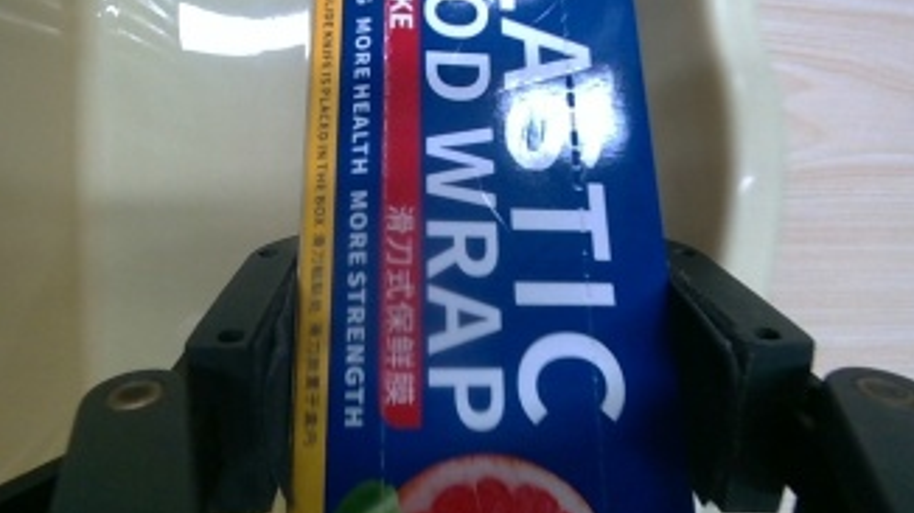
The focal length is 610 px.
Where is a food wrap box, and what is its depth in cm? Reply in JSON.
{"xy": [489, 463], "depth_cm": 8.0}
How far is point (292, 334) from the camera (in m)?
0.084
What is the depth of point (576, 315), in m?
0.086
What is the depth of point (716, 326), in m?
0.079
